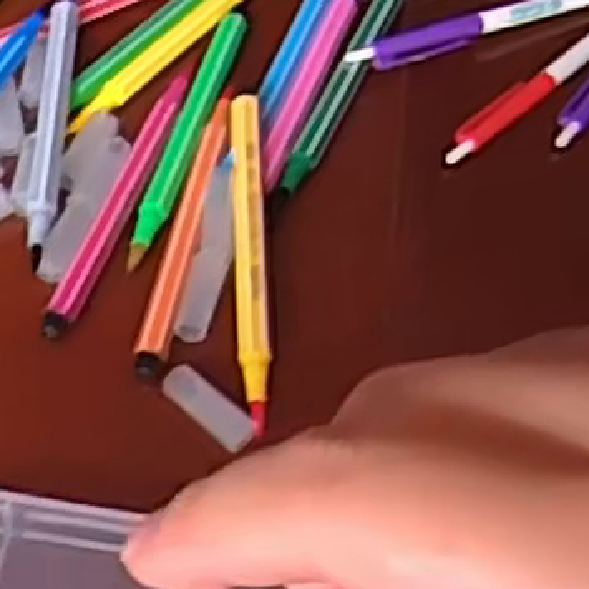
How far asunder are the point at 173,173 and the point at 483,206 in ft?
0.346

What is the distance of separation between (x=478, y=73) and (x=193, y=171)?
113 mm

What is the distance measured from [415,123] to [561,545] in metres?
0.337

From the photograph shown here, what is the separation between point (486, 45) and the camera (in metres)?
0.471

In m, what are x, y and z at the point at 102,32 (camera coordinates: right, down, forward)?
(-0.071, -0.096, 0.462)

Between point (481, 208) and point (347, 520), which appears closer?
point (347, 520)

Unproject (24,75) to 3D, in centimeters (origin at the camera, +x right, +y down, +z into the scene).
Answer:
(-9.8, -8.0, 45.4)

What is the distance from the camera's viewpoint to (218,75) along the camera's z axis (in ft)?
1.507

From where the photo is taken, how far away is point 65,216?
41.6 cm

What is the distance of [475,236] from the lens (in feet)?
1.396

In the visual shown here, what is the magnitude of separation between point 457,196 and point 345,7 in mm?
93

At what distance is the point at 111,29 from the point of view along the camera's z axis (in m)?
0.464

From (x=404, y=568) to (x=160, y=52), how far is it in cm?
35.4

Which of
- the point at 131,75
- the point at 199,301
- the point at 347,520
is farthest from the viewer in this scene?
the point at 131,75

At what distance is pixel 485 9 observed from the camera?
0.483 metres

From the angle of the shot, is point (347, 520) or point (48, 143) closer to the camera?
point (347, 520)

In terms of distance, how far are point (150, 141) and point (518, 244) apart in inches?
5.10

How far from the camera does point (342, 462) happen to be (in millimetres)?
139

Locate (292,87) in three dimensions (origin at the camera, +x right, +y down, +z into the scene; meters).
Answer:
(-0.001, -0.074, 0.456)

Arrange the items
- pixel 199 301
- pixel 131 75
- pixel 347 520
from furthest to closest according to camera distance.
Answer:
pixel 131 75 → pixel 199 301 → pixel 347 520

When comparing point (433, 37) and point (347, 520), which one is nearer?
point (347, 520)

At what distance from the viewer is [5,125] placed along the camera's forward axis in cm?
44.1

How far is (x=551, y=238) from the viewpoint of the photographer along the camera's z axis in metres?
0.425
